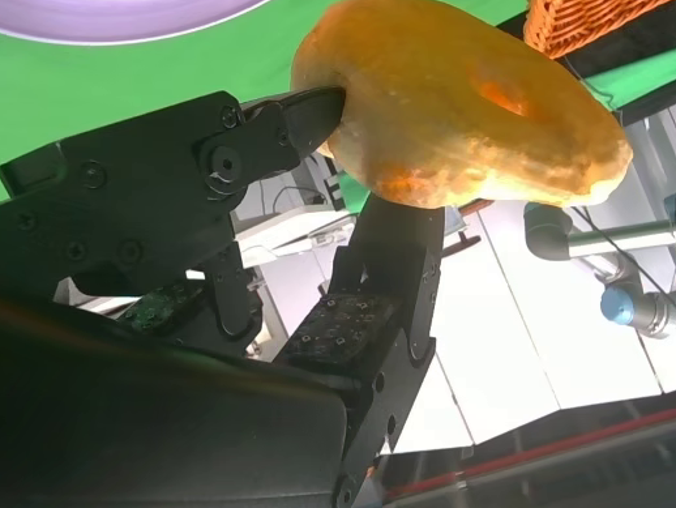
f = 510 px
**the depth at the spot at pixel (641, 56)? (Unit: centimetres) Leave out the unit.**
74.6

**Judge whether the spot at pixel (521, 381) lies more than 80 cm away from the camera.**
Yes

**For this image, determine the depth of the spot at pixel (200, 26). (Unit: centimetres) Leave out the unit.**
25.4

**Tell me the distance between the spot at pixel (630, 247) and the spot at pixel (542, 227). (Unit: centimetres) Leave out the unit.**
23.2

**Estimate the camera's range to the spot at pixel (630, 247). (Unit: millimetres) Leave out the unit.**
1330

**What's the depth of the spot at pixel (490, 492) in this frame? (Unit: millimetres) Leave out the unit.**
3978

